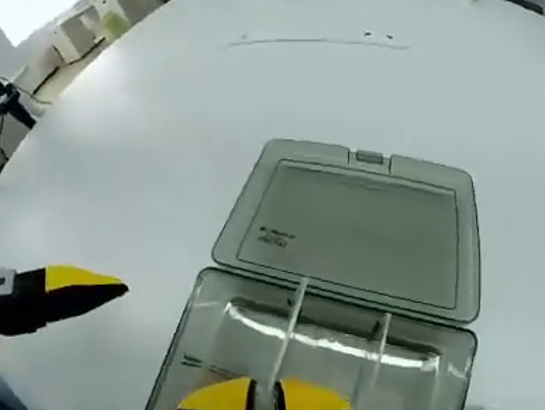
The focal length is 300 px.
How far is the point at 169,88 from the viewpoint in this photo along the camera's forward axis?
0.404 meters

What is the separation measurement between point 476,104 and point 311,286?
29.5 cm

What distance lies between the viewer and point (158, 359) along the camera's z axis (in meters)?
0.186

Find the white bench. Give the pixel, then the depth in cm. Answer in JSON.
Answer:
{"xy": [203, 116], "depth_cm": 33.8}

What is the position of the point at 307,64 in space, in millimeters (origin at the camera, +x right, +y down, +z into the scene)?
(48, -188, 362)

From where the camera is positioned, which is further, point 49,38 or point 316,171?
point 49,38

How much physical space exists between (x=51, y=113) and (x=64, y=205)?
386 millimetres

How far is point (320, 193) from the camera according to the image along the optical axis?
21.6cm

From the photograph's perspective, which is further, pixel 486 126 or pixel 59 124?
pixel 59 124

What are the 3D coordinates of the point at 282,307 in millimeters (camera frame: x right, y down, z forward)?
(7, 66, 184)

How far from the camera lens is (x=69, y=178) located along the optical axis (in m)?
0.343

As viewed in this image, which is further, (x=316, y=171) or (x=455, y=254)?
(x=316, y=171)

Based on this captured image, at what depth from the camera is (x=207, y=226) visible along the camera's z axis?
0.245 meters

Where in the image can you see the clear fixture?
[309, 355]

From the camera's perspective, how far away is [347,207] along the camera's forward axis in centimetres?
20.6

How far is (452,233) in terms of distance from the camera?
0.176 metres

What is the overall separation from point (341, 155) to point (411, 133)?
95mm

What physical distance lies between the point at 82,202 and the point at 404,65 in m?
0.436

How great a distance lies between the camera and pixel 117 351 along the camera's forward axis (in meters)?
0.194
